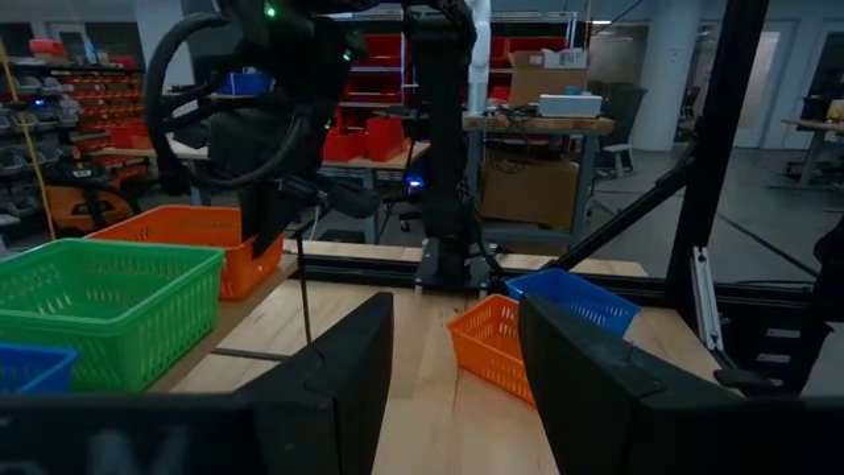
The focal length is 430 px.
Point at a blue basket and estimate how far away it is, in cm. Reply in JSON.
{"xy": [582, 297], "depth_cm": 65.0}
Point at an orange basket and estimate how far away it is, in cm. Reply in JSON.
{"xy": [172, 224], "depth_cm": 47.0}
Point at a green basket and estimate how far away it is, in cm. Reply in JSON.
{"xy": [112, 298], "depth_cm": 36.3}
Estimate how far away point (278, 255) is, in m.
0.457
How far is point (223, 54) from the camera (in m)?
0.278
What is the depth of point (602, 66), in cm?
492.3
